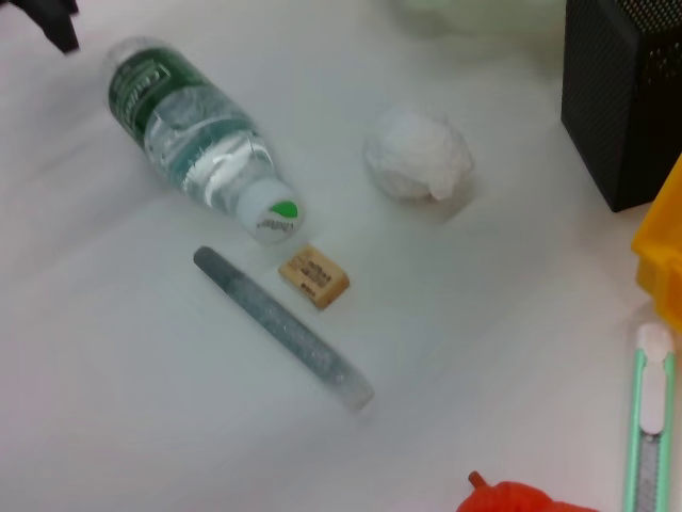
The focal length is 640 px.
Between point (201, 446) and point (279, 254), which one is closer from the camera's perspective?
point (201, 446)

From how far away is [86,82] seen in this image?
0.492 m

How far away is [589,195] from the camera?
330 mm

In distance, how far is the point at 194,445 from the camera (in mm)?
305

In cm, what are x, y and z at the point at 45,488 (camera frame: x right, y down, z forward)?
(-14.5, 11.0, 31.1)

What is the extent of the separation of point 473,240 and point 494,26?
16.5cm

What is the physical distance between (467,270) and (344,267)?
6.4 cm

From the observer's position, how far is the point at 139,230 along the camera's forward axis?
39.2 cm

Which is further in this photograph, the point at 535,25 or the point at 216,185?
the point at 535,25

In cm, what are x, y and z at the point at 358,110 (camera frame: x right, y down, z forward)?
(0.6, -9.2, 40.6)

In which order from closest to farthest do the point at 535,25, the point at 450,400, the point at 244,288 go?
the point at 450,400 < the point at 244,288 < the point at 535,25

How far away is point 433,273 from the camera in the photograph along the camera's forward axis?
1.070ft

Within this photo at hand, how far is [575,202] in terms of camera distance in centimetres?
33.0

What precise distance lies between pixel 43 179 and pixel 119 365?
0.563 feet

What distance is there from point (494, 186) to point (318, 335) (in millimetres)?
124

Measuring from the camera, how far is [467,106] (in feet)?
1.264

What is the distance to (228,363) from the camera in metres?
0.326

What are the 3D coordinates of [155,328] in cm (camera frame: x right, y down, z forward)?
(-10.4, 3.8, 34.8)

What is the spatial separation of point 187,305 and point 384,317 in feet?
0.362

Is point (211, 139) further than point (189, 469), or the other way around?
point (211, 139)

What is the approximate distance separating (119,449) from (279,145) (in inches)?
7.82

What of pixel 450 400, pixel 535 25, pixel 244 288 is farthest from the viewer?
pixel 535 25

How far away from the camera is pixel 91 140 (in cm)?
45.2
